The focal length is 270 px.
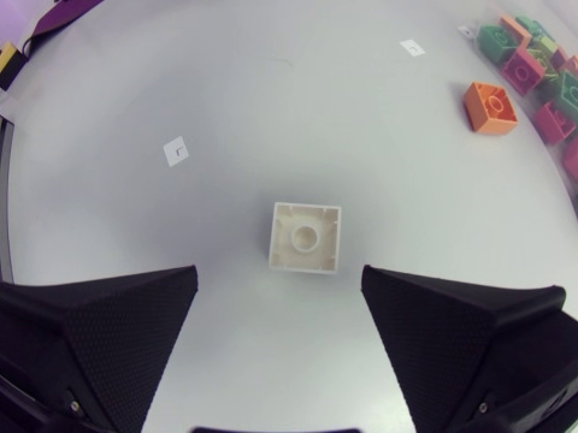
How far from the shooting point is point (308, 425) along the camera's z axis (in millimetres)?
123

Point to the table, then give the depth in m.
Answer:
[211, 84], 0.177 m

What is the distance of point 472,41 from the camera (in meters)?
0.175

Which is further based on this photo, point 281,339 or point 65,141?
point 65,141

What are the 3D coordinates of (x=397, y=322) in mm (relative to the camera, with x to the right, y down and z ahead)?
(35, 35, 79)

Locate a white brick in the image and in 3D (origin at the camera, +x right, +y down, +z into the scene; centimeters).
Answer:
(306,236), at (0.8, 0.9, 12.7)

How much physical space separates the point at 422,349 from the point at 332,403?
0.302 feet

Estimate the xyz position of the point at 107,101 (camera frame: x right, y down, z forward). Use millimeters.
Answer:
(-158, -99, 186)

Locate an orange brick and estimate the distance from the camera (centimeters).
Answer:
[489,106], 13.8 centimeters

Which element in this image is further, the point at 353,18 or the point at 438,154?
the point at 353,18

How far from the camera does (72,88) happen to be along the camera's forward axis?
0.652ft

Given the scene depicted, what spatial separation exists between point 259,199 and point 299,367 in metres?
0.097

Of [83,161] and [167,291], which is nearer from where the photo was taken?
[167,291]

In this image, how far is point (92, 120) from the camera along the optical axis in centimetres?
18.2

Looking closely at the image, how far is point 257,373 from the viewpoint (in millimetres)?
133

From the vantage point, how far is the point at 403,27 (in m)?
0.180

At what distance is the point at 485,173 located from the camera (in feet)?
0.483

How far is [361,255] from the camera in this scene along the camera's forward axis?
0.470 ft

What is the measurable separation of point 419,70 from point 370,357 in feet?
0.649

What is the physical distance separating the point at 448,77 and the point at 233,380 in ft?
0.834
